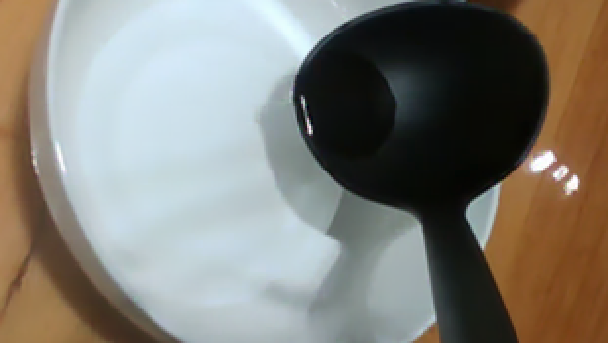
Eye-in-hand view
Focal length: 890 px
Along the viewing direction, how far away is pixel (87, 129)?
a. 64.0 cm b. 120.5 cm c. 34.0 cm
c. 34.0 cm
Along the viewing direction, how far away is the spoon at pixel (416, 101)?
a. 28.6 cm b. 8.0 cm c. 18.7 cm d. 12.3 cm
a. 28.6 cm
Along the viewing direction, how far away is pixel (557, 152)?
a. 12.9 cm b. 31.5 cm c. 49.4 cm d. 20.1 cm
c. 49.4 cm
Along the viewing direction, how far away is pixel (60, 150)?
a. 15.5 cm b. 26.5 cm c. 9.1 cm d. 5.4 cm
b. 26.5 cm
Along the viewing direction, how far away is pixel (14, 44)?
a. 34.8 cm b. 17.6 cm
a. 34.8 cm
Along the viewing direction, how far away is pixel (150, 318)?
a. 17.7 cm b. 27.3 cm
b. 27.3 cm
